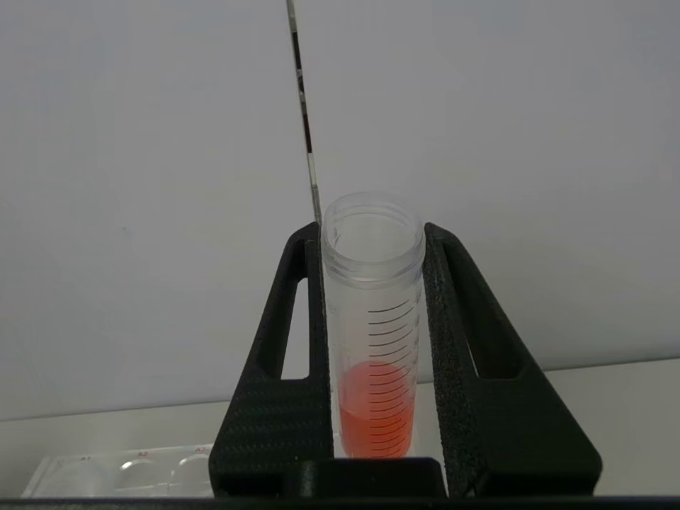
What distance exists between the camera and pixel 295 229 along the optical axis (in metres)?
0.33

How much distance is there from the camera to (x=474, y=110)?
0.967ft

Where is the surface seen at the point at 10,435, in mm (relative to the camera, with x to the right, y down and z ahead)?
(-310, 170, 425)

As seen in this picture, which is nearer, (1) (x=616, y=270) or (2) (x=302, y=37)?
(2) (x=302, y=37)

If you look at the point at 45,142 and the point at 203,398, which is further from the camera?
the point at 203,398

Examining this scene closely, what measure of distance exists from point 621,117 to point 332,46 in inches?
7.76

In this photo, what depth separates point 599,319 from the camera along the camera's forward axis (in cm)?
40.0

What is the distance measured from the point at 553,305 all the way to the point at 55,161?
39.4 cm

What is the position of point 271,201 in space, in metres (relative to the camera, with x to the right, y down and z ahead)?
(-0.047, -0.037, 0.317)

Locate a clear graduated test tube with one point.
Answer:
(372,333)

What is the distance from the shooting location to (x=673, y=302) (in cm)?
39.2

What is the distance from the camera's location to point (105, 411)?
43.2 cm

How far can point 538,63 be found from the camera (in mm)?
282

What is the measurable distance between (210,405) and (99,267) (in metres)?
0.17

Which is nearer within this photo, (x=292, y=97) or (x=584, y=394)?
(x=292, y=97)

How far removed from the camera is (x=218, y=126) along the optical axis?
0.29 meters

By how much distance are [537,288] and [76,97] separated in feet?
1.19

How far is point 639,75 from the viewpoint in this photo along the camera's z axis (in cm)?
28.8
